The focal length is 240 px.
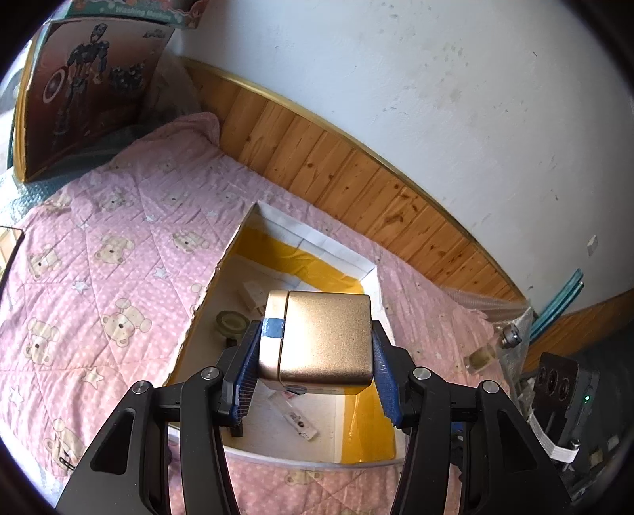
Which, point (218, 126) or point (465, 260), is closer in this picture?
point (218, 126)

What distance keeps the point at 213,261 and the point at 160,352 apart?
18.2 cm

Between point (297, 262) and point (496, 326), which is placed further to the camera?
point (496, 326)

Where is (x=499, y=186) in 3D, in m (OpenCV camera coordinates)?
(0.595, -0.244, 0.590)

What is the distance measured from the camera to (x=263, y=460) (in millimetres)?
125

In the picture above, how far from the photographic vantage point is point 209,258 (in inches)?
14.87

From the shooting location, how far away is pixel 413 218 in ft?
2.31

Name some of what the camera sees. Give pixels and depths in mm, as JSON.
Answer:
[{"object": "white cardboard box", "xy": [305, 241], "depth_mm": 376}]

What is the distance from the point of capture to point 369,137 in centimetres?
59.2

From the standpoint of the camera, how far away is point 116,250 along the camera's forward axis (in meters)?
0.28

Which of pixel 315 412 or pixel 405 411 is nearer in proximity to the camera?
pixel 405 411

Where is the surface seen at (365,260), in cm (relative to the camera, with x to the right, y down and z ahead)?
(8.3, -0.5, 39.3)

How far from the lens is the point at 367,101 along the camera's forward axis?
53.3 cm

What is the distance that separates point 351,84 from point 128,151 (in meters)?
0.57

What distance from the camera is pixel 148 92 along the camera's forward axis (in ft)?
1.53

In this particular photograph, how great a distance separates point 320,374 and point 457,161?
2.379 feet

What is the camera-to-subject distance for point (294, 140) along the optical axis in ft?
2.02

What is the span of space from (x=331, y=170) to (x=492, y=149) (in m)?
0.51
